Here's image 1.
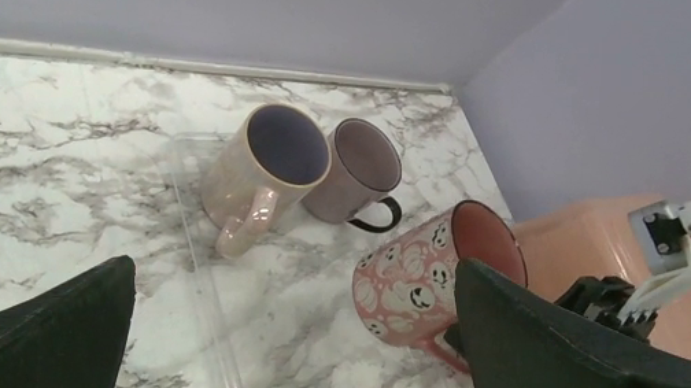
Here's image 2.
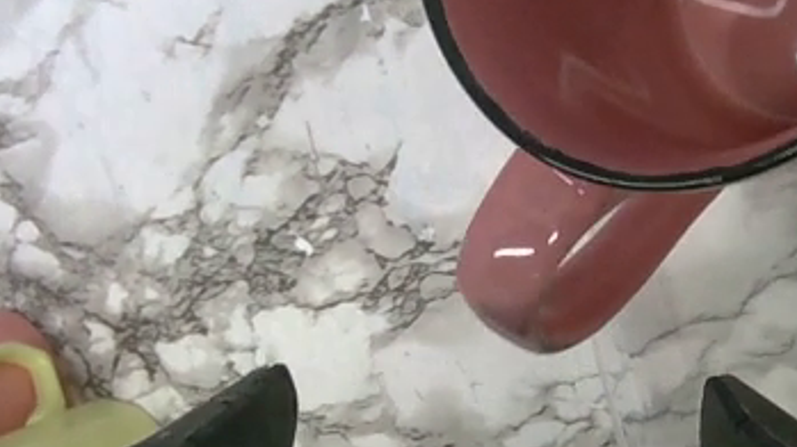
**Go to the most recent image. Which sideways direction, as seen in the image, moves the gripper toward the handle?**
right

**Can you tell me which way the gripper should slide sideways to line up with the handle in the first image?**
left

